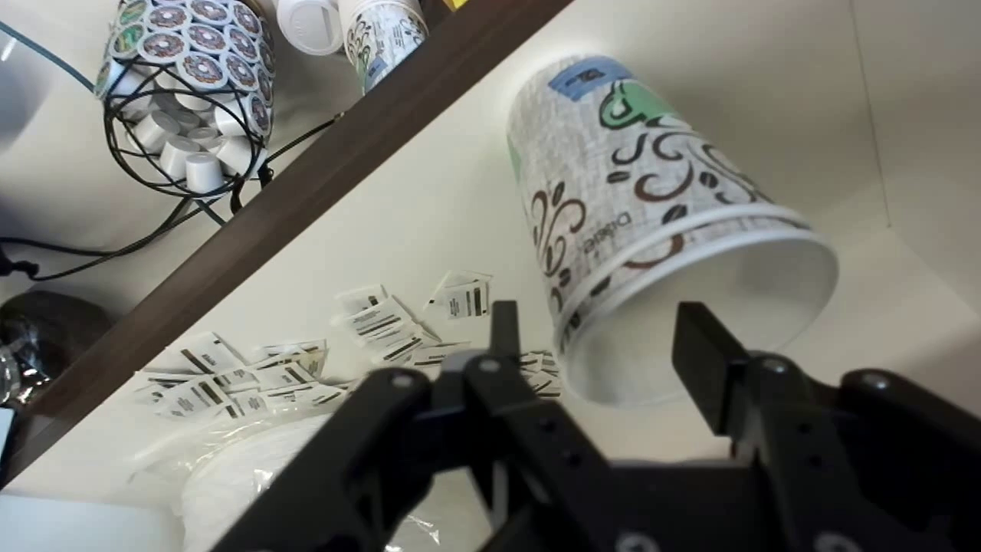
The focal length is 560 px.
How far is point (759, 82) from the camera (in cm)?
26.3
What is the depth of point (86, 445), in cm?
34.3
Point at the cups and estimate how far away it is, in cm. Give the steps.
Pixel: (629, 169)
Edge pixels: (553, 338), (715, 147)
Apparent size = √((715 − 553)² + (338 − 147)²) = 250 px
Actual size ≈ 7.9 cm
Distance = focal length × actual size ÷ apparent size = 560 × 7.9 ÷ 250 = 17.7 cm
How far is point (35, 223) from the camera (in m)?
0.946
